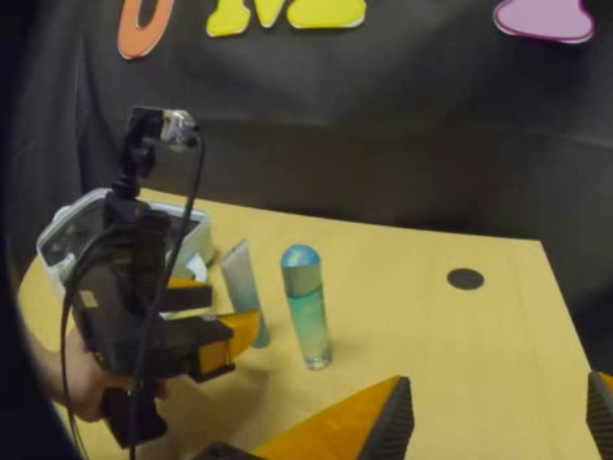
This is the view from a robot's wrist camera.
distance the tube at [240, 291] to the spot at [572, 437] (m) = 0.329
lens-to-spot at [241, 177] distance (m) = 0.770
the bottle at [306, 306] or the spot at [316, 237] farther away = spot at [316, 237]
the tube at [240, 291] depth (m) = 0.387
